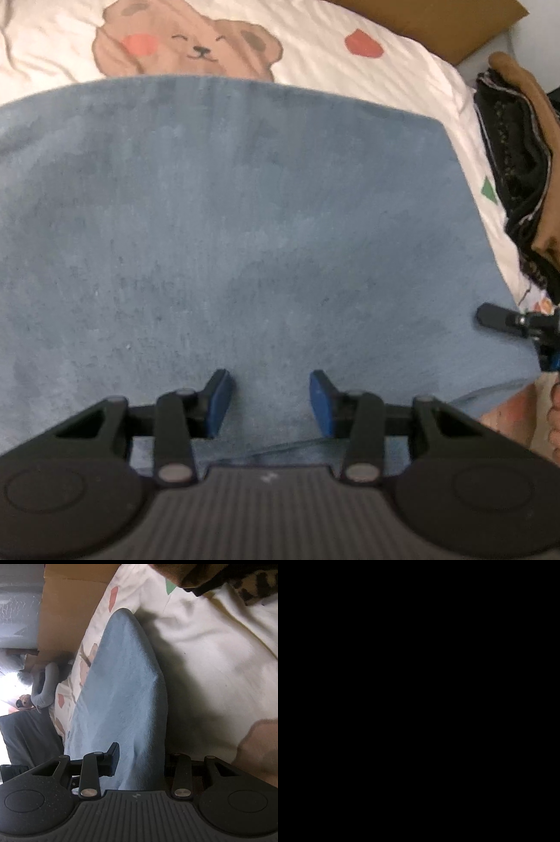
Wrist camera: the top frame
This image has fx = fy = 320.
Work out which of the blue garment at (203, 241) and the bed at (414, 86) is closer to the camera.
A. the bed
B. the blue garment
B. the blue garment
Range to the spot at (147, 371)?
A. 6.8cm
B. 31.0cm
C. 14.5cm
C. 14.5cm
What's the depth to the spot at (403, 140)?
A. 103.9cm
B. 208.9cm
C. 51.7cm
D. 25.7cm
D. 25.7cm
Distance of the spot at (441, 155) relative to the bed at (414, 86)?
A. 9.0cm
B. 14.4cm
B. 14.4cm
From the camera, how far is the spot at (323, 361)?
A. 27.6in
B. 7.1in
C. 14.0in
B. 7.1in
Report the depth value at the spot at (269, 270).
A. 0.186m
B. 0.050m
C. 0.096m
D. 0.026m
A. 0.186m
